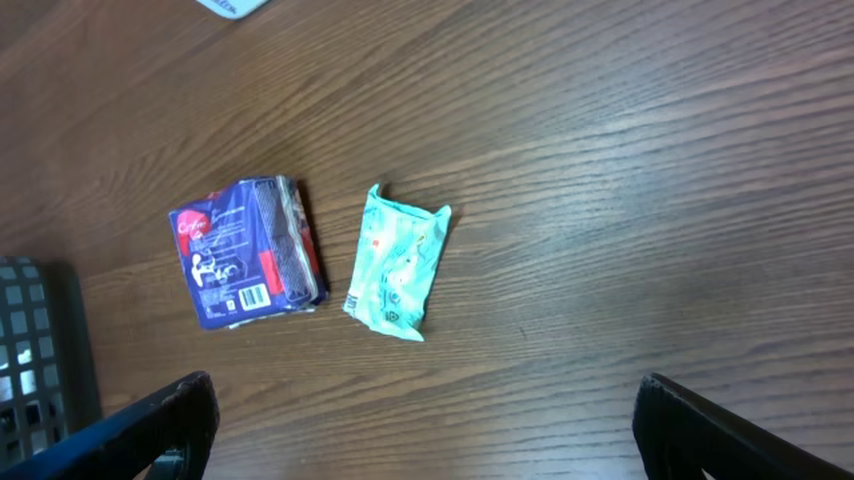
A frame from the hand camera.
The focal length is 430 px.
The purple packet near x=242, y=232: how wide?

0.127 m.

